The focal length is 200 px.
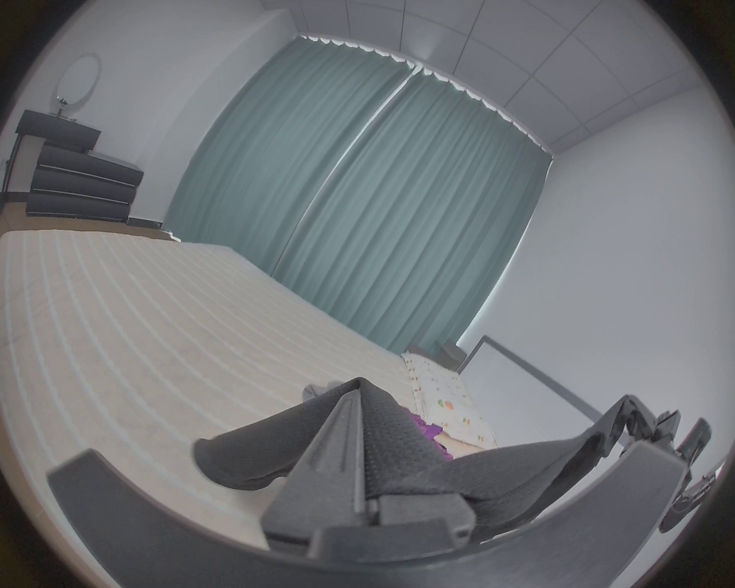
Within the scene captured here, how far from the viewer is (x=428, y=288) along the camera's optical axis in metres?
1.606

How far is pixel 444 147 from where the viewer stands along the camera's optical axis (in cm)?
141.2

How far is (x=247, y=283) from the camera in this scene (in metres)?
0.970

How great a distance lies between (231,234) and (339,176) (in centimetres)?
112.3

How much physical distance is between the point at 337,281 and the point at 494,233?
1419 millimetres

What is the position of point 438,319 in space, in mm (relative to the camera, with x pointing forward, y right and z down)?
(1641, 611, 214)

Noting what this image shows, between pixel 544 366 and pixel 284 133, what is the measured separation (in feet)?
8.364

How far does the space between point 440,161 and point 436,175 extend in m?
0.149

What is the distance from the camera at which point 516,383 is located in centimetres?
83.3

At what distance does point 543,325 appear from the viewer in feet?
2.876

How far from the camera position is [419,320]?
164.1cm

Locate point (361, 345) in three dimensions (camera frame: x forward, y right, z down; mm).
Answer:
(1149, -29, 305)

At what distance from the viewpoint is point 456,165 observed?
4.696 feet

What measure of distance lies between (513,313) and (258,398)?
1.488 m

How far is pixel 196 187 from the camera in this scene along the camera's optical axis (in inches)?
59.83

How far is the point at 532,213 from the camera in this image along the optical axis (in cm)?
145.0

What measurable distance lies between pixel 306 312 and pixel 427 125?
184.6cm

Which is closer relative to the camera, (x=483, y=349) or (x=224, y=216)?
(x=483, y=349)

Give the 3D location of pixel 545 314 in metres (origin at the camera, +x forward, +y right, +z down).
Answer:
(0.897, 1.029, 0.119)

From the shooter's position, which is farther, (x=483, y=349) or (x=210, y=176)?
(x=210, y=176)
